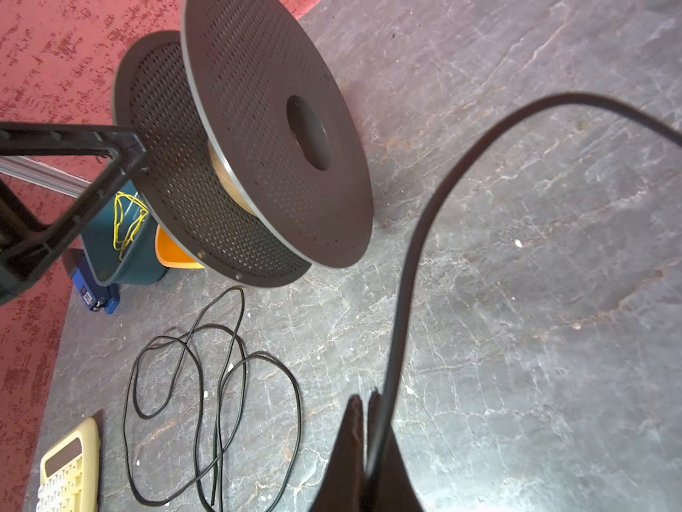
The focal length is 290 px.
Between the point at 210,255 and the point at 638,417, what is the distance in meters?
0.28

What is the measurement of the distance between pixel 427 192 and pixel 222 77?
184mm

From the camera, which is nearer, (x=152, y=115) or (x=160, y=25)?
(x=152, y=115)

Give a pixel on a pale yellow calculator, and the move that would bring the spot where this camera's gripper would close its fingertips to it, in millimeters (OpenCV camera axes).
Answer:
(67,474), offset (-384, 236, 341)

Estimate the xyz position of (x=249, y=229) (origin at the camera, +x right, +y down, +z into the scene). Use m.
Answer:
(-0.069, -0.019, 0.225)

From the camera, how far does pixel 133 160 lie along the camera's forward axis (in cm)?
15.8

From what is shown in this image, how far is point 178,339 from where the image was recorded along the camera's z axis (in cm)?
40.3

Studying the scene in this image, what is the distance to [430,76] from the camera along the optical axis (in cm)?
29.5

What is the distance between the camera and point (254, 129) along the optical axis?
18.3 cm

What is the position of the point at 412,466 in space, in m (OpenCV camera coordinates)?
(0.056, 0.150, 0.220)

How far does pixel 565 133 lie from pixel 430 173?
10.9 cm

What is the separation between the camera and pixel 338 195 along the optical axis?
0.24 meters

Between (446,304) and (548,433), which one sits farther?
(446,304)

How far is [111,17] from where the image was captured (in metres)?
0.46

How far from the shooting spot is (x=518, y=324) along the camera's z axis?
0.20 meters

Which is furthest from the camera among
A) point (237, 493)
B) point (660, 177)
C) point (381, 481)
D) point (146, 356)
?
point (146, 356)

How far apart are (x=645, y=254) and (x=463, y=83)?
0.666 ft

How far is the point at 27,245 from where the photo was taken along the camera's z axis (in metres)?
0.13
